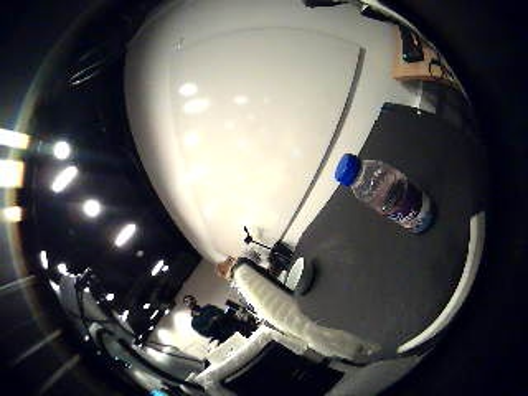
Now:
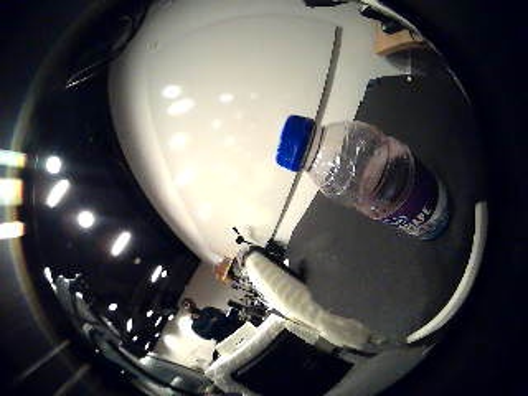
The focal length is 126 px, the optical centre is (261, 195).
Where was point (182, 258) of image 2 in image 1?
[183, 254]
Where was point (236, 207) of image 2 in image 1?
[249, 207]
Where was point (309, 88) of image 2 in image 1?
[331, 105]
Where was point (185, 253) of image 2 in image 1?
[188, 249]
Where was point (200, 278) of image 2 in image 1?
[200, 275]
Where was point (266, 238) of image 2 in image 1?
[274, 239]
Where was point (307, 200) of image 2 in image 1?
[320, 204]
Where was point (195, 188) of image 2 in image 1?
[209, 187]
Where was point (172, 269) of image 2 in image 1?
[172, 265]
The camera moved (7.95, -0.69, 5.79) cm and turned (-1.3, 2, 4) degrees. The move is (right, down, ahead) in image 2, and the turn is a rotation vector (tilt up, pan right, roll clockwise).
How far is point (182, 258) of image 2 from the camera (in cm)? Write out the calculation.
In image 1: (183, 254)
Lens distortion: too large to triangulate
Estimated depth ≈ 452.3 cm
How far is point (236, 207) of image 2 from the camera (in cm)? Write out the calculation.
In image 1: (249, 207)
Lens distortion: small
Without the rotation = (249, 207) rotated by (1.3, -2, -4) degrees = (245, 205)
Parallax in x = 245 − 236 = 9 px, too small to triangulate
Estimated depth ≈ 113.5 cm
